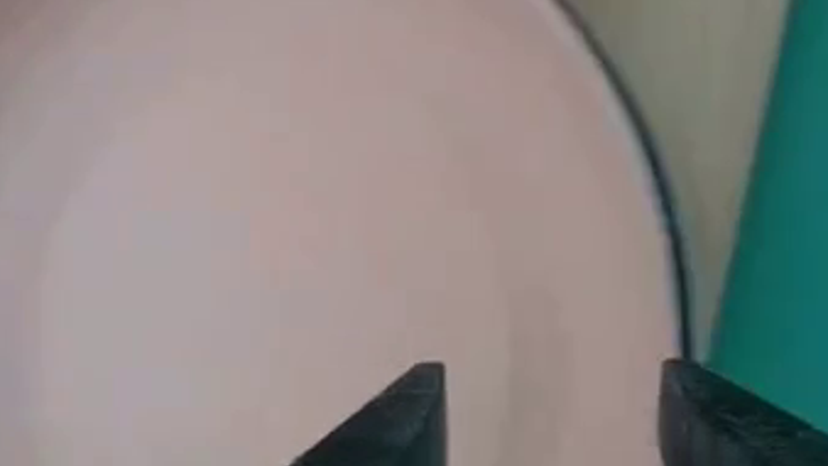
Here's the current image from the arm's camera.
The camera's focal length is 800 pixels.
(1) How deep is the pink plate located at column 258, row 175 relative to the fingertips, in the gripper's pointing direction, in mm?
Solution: 91 mm or so.
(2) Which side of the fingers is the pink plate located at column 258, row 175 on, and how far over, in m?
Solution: Probably 0.067 m left.
